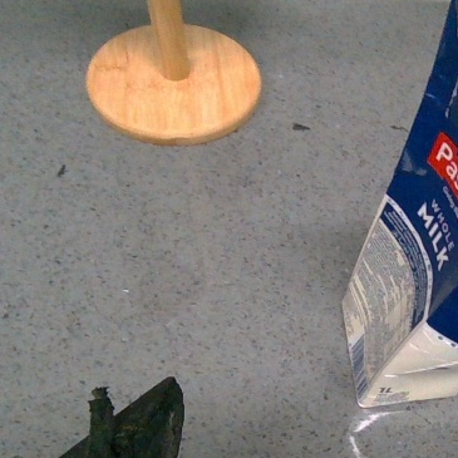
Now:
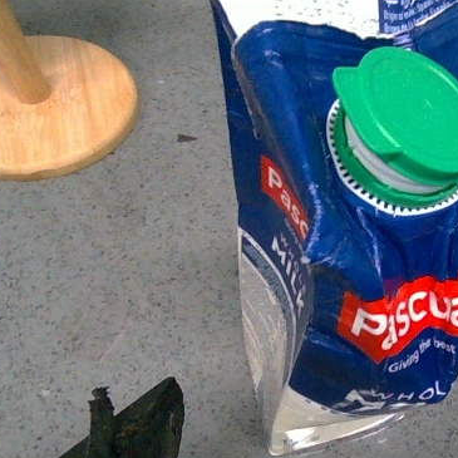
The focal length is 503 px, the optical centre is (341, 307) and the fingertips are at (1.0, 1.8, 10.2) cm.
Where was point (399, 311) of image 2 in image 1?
out of view
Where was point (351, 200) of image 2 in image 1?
out of view
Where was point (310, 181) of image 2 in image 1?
out of view
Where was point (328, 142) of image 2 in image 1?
out of view
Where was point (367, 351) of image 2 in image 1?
out of view
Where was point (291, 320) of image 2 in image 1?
[425, 275]
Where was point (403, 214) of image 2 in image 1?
out of view
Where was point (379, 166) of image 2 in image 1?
out of view
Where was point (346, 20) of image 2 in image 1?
out of view
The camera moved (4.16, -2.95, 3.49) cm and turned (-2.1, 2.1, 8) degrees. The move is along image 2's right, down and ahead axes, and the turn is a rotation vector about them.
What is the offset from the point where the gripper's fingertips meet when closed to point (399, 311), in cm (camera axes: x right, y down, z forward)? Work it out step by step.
Same point in image 1: out of view, so can't triangulate
Depth by eye ≈ 11.4 cm
Right of the camera = (x - centre x) · depth / focal length = (399 - 341) · 11.4 / 503 = 1.3 cm
Down from the camera = (y - centre y) · depth / focal length = (311 - 307) · 11.4 / 503 = 0.1 cm
Offset = (right, down, depth) - fingertips = (1.3, 0.1, 11.4) - (1.0, 1.8, 10.2) = (0.3, -1.7, 1.2) cm
Is that point where the fingertips would close? no
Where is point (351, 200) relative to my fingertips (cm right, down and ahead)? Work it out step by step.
Same point in image 1: out of view, so can't triangulate
Depth by eye ≈ 10.0 cm
Right of the camera = (x - centre x) · depth / focal length = (351 - 341) · 10.0 / 503 = 0.2 cm
Down from the camera = (y - centre y) · depth / focal length = (200 - 307) · 10.0 / 503 = -2.1 cm
Offset = (right, down, depth) - fingertips = (0.2, -2.1, 10.0) - (1.0, 1.8, 10.2) = (-0.8, -3.9, -0.2) cm
Is that point where the fingertips would close? no
